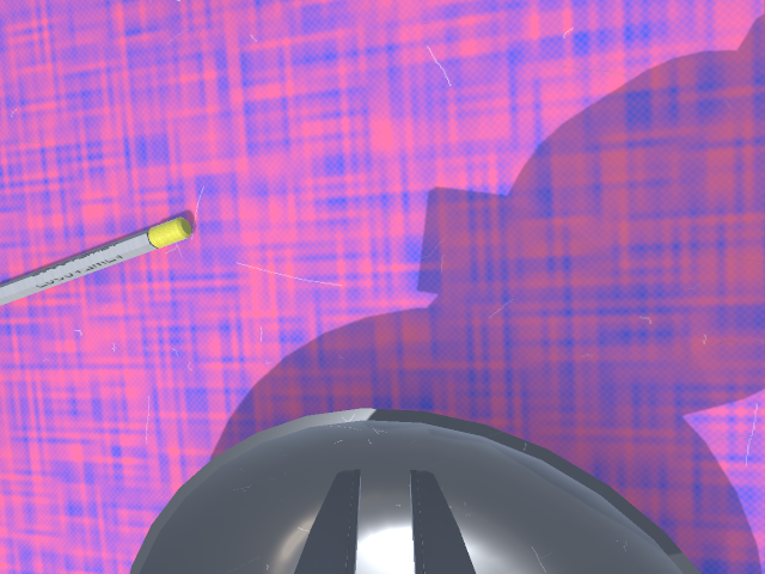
How far do the arm's fingertips sit from the pencil at (96, 260)? Measure in mm.
roughly 125 millimeters
Work out how far left or right the spot at (710, 495) is from the claw. Measure in mm.
91 millimeters to the right
Shift needed to aim at the spot at (513, 148), excluding any forward motion? Measure in mm.
37 millimeters to the right, 67 millimeters up
Where does the spot at (115, 457) sit, left or right, with respect to the gripper?
left
